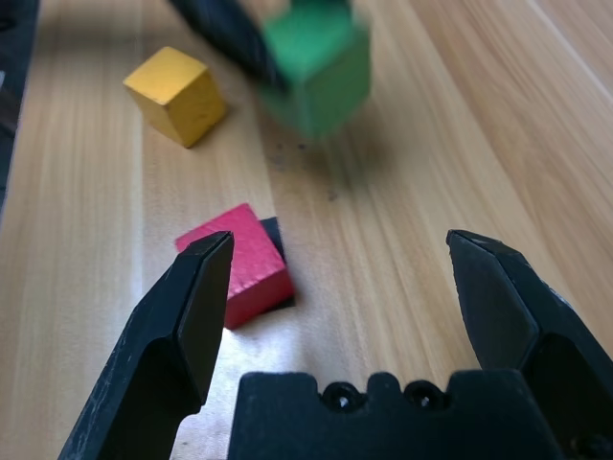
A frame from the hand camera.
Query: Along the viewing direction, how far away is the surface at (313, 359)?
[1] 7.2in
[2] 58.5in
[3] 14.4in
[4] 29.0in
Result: [1] 7.2in
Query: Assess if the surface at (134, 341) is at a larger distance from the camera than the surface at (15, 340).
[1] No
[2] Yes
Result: [1] No
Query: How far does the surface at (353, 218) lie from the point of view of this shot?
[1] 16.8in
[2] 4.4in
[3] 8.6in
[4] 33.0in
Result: [3] 8.6in
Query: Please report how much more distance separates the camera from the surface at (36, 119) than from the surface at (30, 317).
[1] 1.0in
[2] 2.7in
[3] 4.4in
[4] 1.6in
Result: [2] 2.7in
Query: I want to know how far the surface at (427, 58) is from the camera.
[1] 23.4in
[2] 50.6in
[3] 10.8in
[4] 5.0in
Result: [3] 10.8in
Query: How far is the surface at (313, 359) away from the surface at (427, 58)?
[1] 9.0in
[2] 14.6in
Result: [1] 9.0in
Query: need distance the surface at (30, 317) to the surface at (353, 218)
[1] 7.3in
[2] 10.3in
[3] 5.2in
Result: [1] 7.3in
